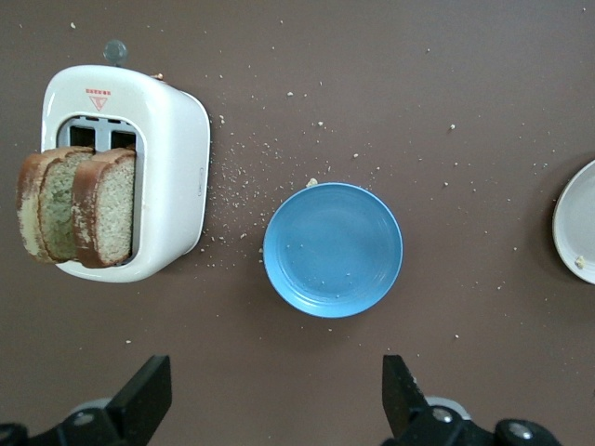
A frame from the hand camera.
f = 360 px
Please tell me the depth of the blue plate at x=333, y=242 as seen from the camera.
about 52.7 centimetres

Using depth, how far is the bread slice at x=104, y=178 from the blue plate at x=333, y=242?
about 31.5 centimetres

How wide must the gripper open to fit around the blue plate at x=333, y=242?
about 19.6 centimetres

